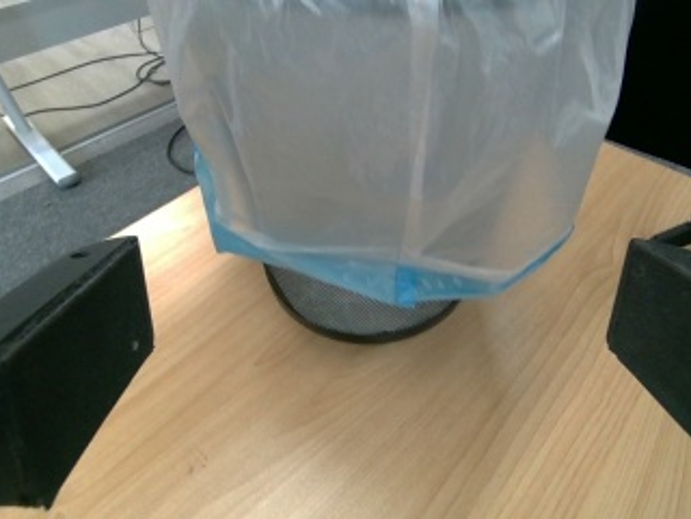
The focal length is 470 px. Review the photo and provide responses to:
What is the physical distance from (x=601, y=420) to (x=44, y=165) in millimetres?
1655

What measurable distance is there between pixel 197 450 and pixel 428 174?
24.8cm

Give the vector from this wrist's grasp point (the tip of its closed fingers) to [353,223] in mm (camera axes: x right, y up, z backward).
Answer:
(-7, 21, -133)

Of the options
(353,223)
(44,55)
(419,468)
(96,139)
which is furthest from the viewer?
(44,55)

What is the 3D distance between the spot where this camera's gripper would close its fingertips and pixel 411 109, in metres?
0.094

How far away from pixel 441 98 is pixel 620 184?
0.422 m

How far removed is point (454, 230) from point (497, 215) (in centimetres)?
2.3

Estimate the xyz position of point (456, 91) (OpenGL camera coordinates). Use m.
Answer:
(0.042, 0.063, -0.177)

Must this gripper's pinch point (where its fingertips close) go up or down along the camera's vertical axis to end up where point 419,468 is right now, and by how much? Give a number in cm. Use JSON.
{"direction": "down", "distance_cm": 13.8}

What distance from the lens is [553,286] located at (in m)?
0.416

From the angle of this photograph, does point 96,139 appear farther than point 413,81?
Yes

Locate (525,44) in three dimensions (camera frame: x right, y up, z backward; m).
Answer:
(0.065, 0.078, -0.167)

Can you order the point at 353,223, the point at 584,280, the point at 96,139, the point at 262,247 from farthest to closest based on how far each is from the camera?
1. the point at 96,139
2. the point at 584,280
3. the point at 262,247
4. the point at 353,223

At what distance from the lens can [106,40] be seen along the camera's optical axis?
6.870 feet

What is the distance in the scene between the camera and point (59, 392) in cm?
6.8

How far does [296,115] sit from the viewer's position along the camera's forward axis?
196 millimetres

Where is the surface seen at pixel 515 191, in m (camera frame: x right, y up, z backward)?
(0.079, 0.032, -0.216)

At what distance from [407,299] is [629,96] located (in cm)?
120.9

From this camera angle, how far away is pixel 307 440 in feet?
1.074

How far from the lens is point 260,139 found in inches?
8.37

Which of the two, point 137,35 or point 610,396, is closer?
point 610,396

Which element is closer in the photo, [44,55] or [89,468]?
[89,468]

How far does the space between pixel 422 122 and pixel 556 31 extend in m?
0.056

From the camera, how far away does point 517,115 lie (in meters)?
0.184

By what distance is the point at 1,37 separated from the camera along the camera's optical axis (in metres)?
1.435

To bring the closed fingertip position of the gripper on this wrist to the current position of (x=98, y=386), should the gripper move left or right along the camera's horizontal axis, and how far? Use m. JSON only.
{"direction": "left", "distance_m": 0.052}

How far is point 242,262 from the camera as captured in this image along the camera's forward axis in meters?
0.436
